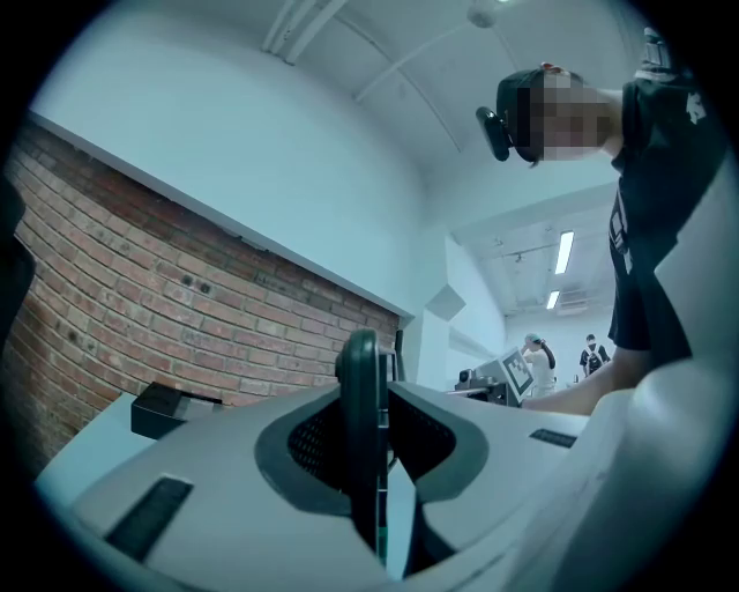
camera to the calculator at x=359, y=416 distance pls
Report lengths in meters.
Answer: I'd estimate 0.073 m.
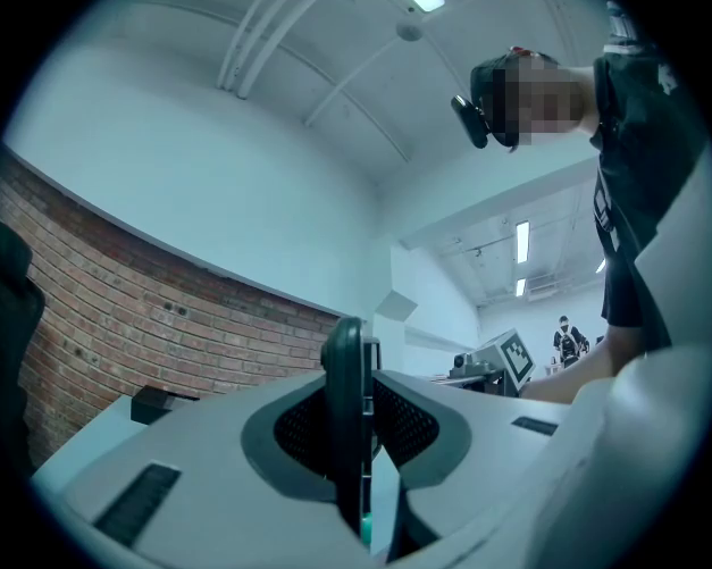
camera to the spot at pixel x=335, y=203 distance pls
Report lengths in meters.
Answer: I'd estimate 1.305 m.
